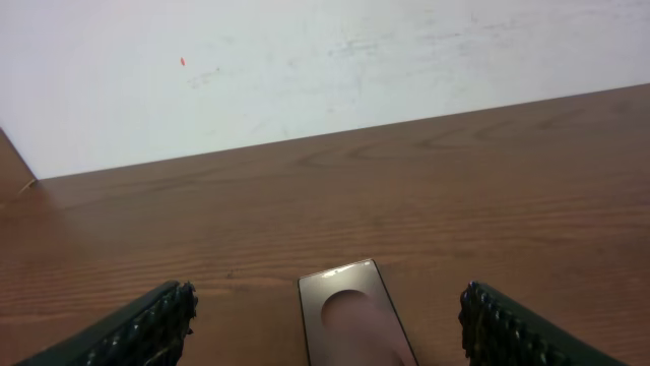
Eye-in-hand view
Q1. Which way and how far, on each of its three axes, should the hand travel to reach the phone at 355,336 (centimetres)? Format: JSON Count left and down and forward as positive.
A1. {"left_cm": -2.2, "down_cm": 14.3, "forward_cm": 10.4}

